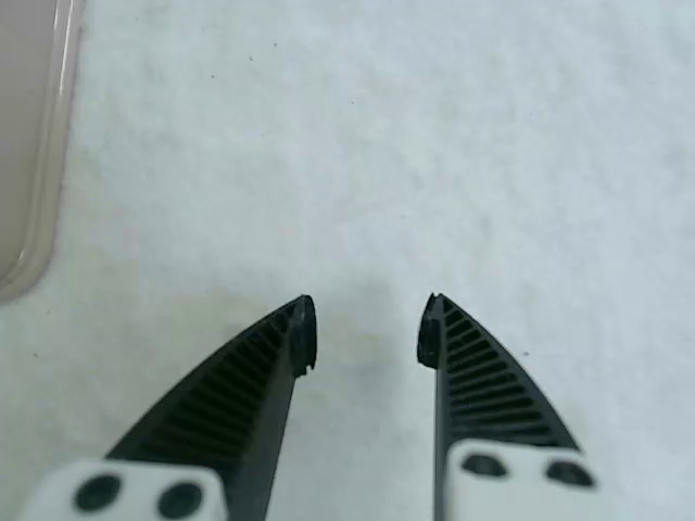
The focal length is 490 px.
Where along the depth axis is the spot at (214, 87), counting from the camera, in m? approx. 0.200 m
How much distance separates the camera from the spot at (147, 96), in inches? approx. 7.8 in
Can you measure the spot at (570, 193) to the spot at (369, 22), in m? approx. 0.112 m
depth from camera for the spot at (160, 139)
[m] approx. 0.196 m
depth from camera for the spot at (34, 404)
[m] approx. 0.179 m
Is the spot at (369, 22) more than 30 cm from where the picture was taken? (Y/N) N
